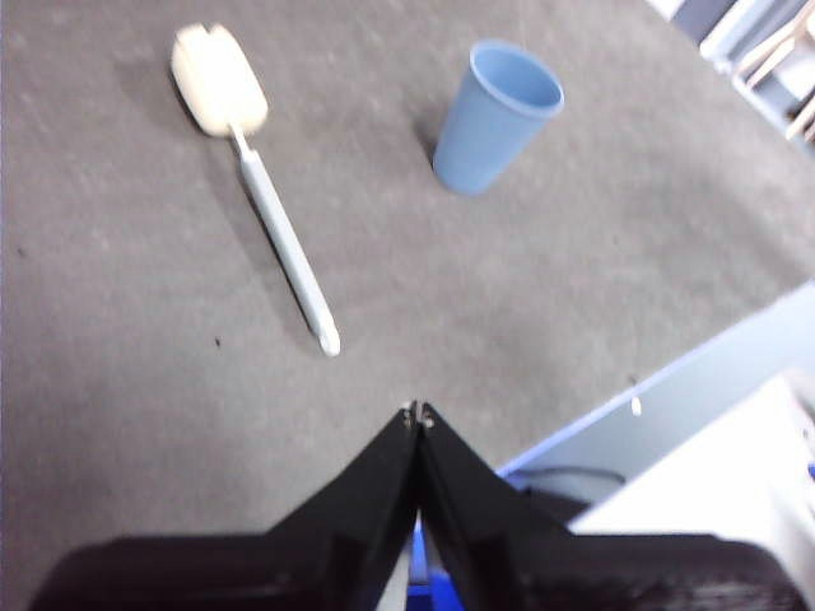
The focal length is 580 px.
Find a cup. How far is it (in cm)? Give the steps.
Location: (488, 111)
Edges: (475, 194), (526, 53)
Span in pixels = √((526 - 475)² + (194 - 53)²) = 150 px
Real span ≈ 12.4 cm
Depth = focal length × real span / span in pixels = 580 × 12.4 / 150 = 47.9 cm
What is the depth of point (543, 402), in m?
0.424
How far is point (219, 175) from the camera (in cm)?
43.0
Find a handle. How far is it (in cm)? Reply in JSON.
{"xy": [278, 225], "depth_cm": 40.4}
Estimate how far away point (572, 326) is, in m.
0.479
